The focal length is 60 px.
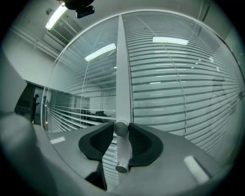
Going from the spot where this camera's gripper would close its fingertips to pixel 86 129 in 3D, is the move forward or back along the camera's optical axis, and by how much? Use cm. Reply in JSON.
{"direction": "back", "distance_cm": 4.0}

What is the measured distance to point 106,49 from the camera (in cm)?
23.3

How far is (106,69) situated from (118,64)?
0.072 meters

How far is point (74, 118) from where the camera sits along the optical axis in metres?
0.216

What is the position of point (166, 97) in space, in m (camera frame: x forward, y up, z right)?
(0.129, -0.001, 0.113)

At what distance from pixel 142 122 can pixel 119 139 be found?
71 mm

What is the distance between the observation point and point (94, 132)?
0.063 m

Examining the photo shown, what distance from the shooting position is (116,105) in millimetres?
132

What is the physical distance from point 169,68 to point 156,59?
0.051 meters

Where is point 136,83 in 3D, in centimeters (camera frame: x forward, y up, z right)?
(16.0, 4.0, 3.8)

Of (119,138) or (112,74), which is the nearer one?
(119,138)

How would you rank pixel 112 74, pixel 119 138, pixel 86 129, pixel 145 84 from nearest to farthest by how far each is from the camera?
pixel 86 129
pixel 119 138
pixel 145 84
pixel 112 74

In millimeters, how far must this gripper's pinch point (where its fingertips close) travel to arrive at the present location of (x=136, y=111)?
60

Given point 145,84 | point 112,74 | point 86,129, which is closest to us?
point 86,129

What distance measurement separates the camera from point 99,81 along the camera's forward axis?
20.4 cm

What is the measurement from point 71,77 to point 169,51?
50.8 centimetres

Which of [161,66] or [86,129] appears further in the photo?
[161,66]

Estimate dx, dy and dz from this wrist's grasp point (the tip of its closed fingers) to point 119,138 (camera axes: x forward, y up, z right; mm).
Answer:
(17, -49, 0)

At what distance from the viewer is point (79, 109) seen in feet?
0.696

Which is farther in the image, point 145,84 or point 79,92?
point 79,92

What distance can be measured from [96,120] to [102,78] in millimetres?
151

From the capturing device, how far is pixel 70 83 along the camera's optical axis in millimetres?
276

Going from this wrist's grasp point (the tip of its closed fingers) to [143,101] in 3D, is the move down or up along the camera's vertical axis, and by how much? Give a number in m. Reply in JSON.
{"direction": "up", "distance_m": 0.040}

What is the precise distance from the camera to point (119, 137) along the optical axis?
12.5cm

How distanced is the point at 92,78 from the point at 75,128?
0.778ft

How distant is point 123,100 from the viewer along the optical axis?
130mm

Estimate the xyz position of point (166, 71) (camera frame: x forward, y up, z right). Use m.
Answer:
(0.139, 0.075, 0.130)
